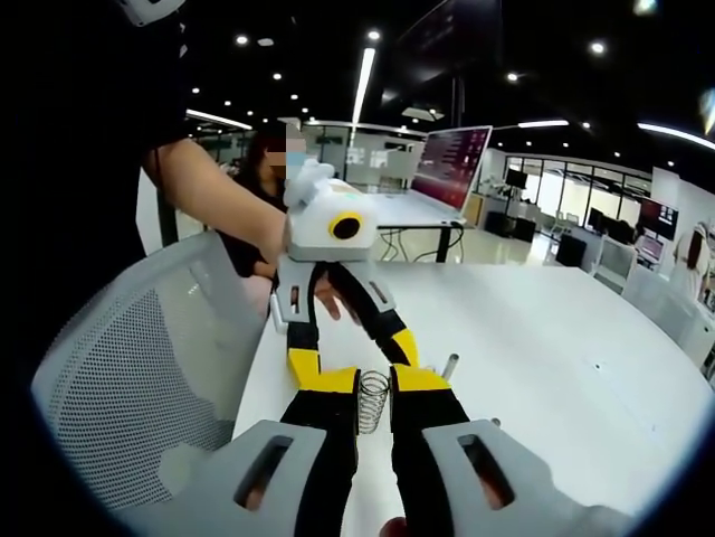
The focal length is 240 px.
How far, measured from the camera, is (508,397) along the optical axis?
24.2 cm

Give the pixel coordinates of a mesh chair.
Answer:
(134,359)

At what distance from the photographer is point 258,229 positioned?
0.248 m

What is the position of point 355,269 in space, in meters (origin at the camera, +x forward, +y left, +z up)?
(0.222, 0.010, -0.005)

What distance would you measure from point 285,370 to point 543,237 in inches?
233.42

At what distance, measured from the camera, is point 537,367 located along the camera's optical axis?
0.287 metres

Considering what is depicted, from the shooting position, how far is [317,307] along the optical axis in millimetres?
424

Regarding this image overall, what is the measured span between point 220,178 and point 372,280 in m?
0.228

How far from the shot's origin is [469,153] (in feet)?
1.623

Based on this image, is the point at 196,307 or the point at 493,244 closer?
the point at 196,307

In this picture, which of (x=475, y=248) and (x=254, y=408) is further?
(x=475, y=248)

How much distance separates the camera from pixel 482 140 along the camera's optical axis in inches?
17.81

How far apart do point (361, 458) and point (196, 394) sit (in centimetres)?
18.6

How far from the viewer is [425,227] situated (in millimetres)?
515

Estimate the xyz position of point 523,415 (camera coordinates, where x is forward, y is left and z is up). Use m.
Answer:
(0.209, -0.203, -0.197)

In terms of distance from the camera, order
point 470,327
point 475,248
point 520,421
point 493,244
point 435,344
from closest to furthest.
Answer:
point 520,421 < point 435,344 < point 470,327 < point 475,248 < point 493,244

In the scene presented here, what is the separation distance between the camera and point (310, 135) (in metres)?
5.123

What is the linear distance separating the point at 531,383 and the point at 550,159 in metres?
6.417
